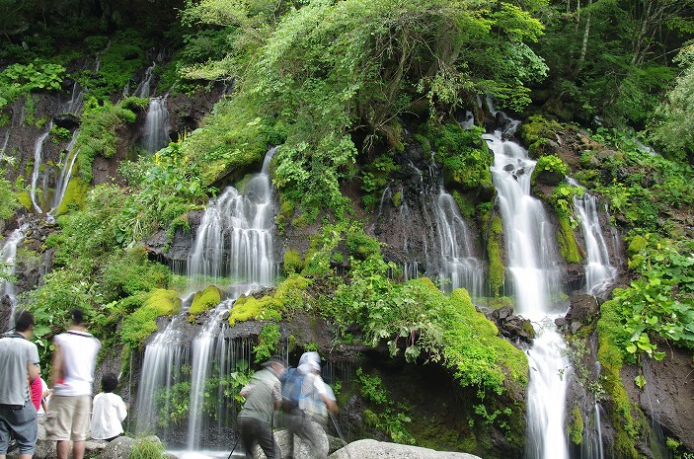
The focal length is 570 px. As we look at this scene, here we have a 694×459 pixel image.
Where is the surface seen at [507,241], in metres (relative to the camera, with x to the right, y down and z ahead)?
(3.93, 0.29, 13.88)

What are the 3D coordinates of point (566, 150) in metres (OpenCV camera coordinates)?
(6.60, -2.37, 17.19)

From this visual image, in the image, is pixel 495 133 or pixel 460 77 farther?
pixel 495 133

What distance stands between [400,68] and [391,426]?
768 cm

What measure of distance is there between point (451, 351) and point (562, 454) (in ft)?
8.40

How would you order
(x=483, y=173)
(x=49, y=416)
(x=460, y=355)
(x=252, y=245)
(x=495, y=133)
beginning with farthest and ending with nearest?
(x=495, y=133)
(x=483, y=173)
(x=252, y=245)
(x=460, y=355)
(x=49, y=416)

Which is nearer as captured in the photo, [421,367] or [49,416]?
[49,416]

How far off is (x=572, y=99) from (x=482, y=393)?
543 inches

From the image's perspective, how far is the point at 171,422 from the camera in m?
9.35

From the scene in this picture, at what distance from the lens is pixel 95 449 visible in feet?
21.1

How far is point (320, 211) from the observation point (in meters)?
12.8

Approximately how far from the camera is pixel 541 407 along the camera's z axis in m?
9.84

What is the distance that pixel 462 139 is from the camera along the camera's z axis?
15.5m

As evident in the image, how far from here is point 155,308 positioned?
406 inches

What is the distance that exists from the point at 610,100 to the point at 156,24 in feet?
56.6

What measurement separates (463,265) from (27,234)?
10.7 m

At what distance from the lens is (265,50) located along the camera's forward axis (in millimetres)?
13081

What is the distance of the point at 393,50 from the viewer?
13782mm

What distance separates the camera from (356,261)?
455 inches

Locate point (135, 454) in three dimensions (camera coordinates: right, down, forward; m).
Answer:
(-2.27, 2.42, 6.01)

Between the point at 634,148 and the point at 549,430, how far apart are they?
1135 centimetres

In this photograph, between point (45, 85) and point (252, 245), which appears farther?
point (45, 85)

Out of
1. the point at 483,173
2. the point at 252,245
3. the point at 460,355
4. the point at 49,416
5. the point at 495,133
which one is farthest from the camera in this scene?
the point at 495,133
